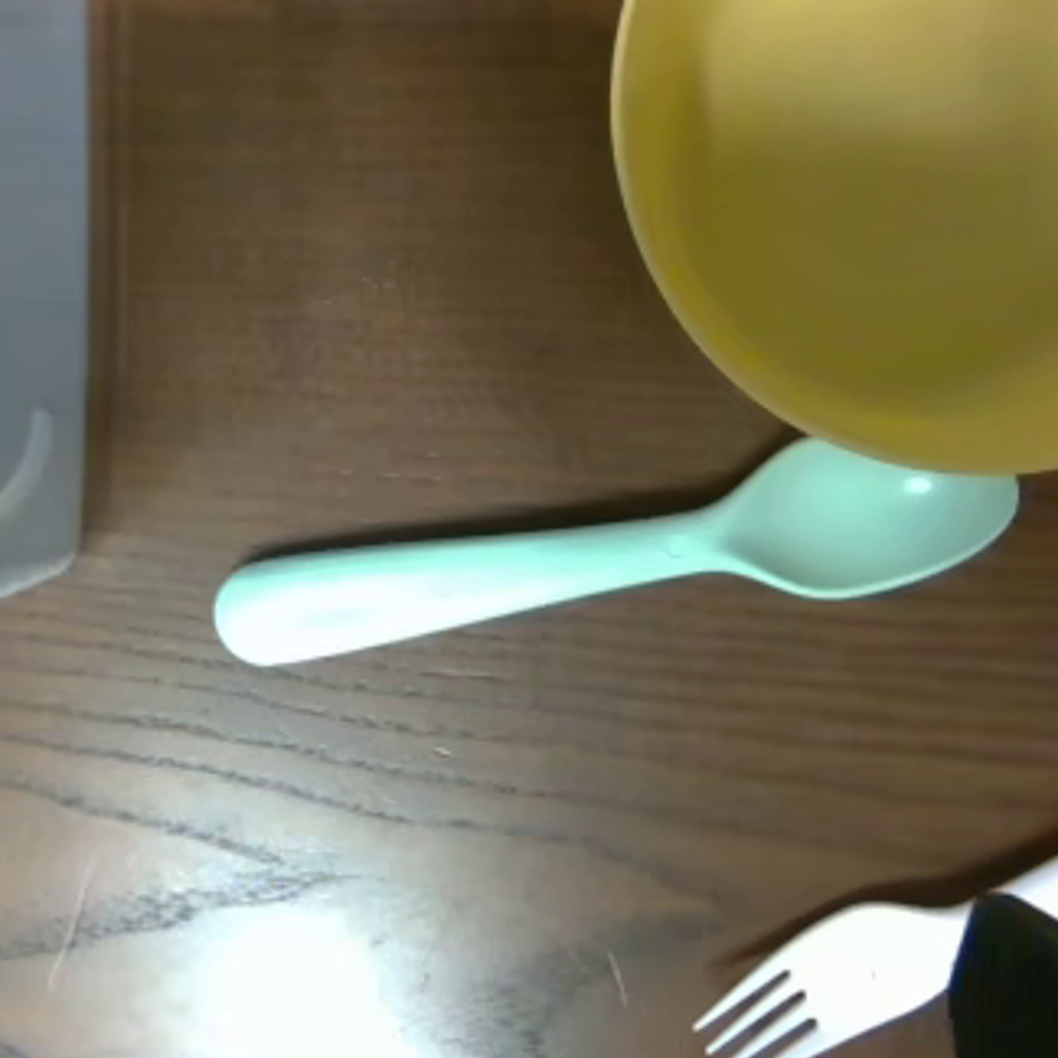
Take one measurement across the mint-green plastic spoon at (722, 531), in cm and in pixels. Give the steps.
Actual size: about 16.0 cm
Endpoints: (222, 589), (1017, 498)
Size in the image = sqrt((1017 - 222)^2 + (589 - 498)^2) = 800 px
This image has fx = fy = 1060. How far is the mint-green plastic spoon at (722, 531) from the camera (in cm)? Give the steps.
Distance = focal length * actual size / size in the image = 1060 * 16.0 / 800 = 21.2 cm
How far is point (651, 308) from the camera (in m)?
0.214
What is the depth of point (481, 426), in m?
0.220
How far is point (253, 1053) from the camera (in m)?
0.241
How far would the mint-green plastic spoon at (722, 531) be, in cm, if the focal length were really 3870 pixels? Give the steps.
Distance = focal length * actual size / size in the image = 3870 * 16.0 / 800 = 77.4 cm
